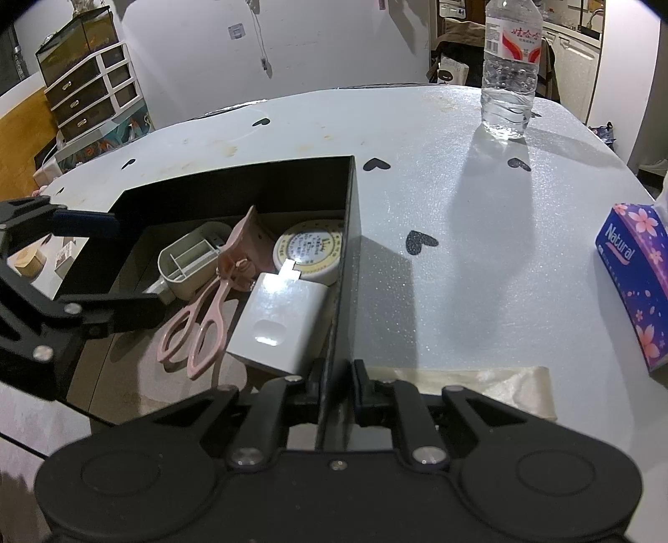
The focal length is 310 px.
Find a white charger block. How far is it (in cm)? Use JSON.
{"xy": [280, 318], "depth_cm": 15.8}
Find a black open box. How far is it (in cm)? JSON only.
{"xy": [235, 172], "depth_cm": 19.4}
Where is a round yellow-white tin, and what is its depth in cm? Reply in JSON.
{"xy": [309, 251], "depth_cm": 20.2}
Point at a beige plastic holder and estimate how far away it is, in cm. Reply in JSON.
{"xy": [188, 259], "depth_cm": 21.7}
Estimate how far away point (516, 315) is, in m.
0.176
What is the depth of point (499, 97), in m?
0.281
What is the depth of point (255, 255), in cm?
19.6
